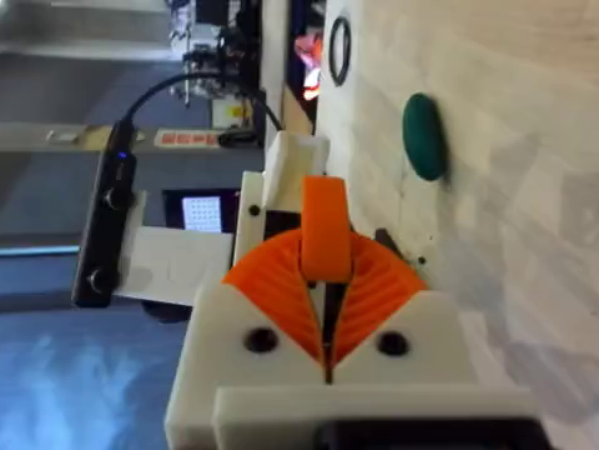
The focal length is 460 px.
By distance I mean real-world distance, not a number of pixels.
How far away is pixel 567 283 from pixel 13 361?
3.17m

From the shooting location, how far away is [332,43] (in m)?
0.79

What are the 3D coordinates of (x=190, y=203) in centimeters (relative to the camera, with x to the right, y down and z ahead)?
(-48.6, -9.8, 205.7)

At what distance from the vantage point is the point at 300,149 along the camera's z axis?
0.28 metres

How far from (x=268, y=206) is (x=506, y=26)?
21.6 centimetres

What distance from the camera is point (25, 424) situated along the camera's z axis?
2.45 meters

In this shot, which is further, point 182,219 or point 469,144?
point 182,219

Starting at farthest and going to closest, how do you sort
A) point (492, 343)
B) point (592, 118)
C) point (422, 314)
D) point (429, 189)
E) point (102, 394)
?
point (102, 394)
point (429, 189)
point (492, 343)
point (592, 118)
point (422, 314)

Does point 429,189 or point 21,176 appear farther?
point 21,176

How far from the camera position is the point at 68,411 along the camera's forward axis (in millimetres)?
2547

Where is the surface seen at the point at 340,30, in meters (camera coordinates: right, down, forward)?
(0.067, -0.320, 0.745)

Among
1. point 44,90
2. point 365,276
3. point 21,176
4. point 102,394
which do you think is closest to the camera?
point 365,276

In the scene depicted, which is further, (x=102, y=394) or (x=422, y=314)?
(x=102, y=394)

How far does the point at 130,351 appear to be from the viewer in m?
2.91

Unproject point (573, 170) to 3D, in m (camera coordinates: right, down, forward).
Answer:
(0.162, -0.032, 0.264)

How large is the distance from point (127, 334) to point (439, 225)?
2954mm

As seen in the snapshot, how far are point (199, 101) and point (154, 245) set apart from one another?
580.0cm

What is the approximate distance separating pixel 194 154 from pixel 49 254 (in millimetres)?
1341

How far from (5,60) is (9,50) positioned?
31.9 cm

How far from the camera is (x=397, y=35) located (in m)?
0.51

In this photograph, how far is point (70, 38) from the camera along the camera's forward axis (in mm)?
5875

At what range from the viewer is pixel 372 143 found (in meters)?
0.61

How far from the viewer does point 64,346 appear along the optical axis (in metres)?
2.88
